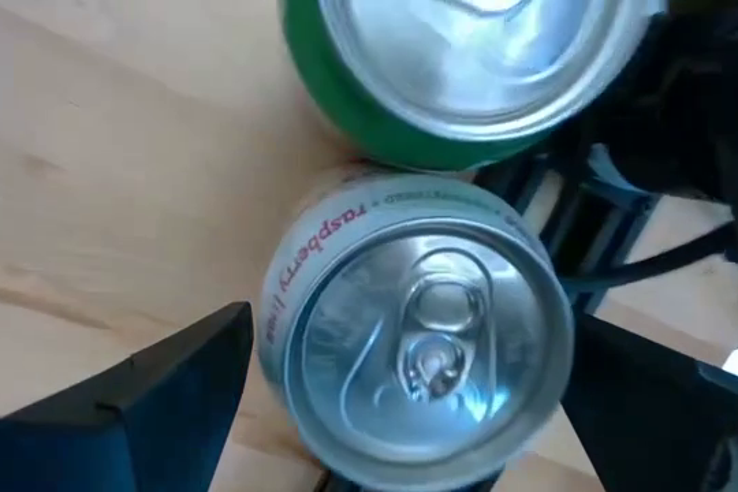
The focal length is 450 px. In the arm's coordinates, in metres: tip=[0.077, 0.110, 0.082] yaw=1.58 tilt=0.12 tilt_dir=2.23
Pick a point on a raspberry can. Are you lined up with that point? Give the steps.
Raspberry can: pixel (414, 335)
Where the gripper would land: (405, 321)
Offset right in the image ≈ -0.003 m
Offset up in the image ≈ 0.008 m, after correcting for the viewing angle (in raw pixels, the point is below the landing spot)
Image right, in the arm's axes = (cos(yaw), sin(yaw)) = (cos(1.58), sin(1.58)) = (-0.009, 1.000)
Image up, in the arm's axes = (-sin(yaw), cos(yaw)) = (-1.000, -0.009)
Move = offset right × image right + offset up × image up = -0.003 × (-0.009, 1.000) + 0.008 × (-1.000, -0.009) = (-0.008, -0.003) m
Target = tip + move = (0.077, 0.110) + (-0.008, -0.003) = (0.069, 0.107) m
Length of the move = √((-0.008)² + (-0.003)²) = 0.009 m
Lined up (within 0.02 m)? 0.009 < 0.02, so yes
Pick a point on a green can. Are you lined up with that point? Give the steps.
Green can: pixel (474, 69)
Where the gripper would land: (405, 321)
Offset right in the image ≈ 0.006 m
Offset up in the image ≈ 0.056 m
Image right, in the arm's axes = (cos(yaw), sin(yaw)) = (cos(1.58), sin(1.58)) = (-0.009, 1.000)
Image up, in the arm's axes = (-sin(yaw), cos(yaw)) = (-1.000, -0.009)
Move = offset right × image right + offset up × image up = 0.006 × (-0.009, 1.000) + 0.056 × (-1.000, -0.009) = (-0.056, 0.005) m
Target = tip + move = (0.077, 0.110) + (-0.056, 0.005) = (0.021, 0.115) m
Length of the move = √((-0.056)² + 0.005²) = 0.056 m
Lined up (within 0.02 m)? 0.056 ≥ 0.02, so no
